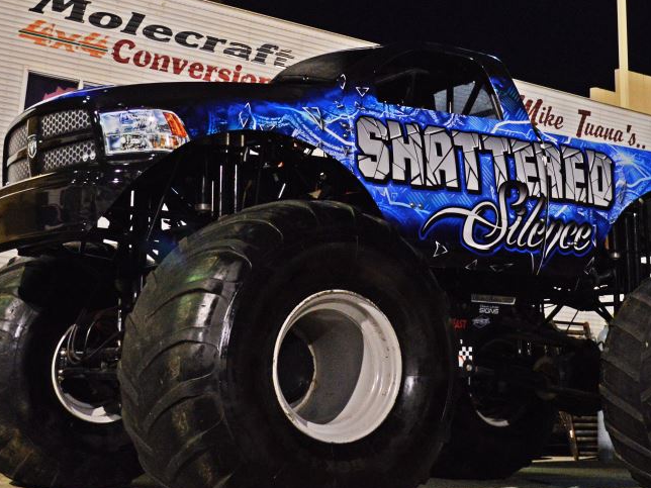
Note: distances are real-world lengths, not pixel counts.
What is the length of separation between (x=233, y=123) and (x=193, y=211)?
87 cm

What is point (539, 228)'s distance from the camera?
688 cm

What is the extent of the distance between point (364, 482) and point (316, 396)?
65 centimetres

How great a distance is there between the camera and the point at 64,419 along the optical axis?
21.9ft

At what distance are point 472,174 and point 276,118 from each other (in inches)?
57.9

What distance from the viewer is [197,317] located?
4407mm

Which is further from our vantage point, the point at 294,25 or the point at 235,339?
the point at 294,25

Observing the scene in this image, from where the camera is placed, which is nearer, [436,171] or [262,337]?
[262,337]

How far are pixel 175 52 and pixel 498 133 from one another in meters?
6.83

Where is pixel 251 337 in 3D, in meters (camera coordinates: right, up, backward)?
(-0.31, -0.40, -4.48)

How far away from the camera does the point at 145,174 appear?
566cm

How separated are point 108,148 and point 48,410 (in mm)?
1998

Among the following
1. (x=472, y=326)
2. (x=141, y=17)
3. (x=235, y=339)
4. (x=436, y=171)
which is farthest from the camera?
(x=141, y=17)

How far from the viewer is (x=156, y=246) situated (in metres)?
6.33

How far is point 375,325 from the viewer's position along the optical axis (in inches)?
200

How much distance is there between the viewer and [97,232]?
5.91 metres

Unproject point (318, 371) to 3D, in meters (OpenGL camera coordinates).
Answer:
(-0.03, -0.64, -5.26)

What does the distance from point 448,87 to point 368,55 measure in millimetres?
738

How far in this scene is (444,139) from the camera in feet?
21.4

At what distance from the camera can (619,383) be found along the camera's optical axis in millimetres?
6165

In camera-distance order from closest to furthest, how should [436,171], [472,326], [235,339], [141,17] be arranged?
[235,339] → [436,171] → [472,326] → [141,17]

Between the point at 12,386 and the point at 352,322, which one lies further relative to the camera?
the point at 12,386

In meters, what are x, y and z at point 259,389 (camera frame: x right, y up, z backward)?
(-0.28, -0.61, -4.45)
